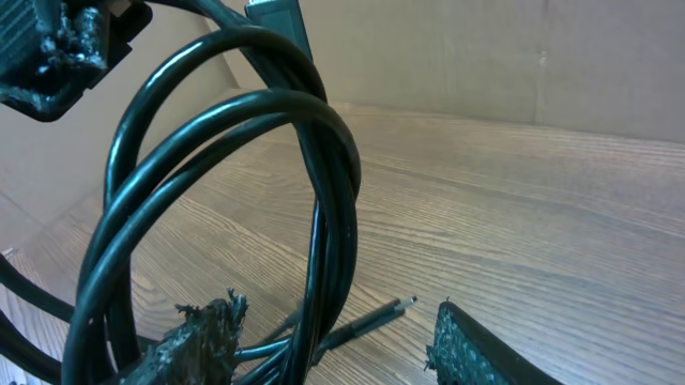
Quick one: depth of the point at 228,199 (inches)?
26.7in or so.
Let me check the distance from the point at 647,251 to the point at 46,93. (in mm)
They're about 511mm apart.
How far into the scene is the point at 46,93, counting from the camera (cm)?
That's 7.4cm.
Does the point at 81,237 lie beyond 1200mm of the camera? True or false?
false
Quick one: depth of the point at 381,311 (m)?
Looks like 0.418m.
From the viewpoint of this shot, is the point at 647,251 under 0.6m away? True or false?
true
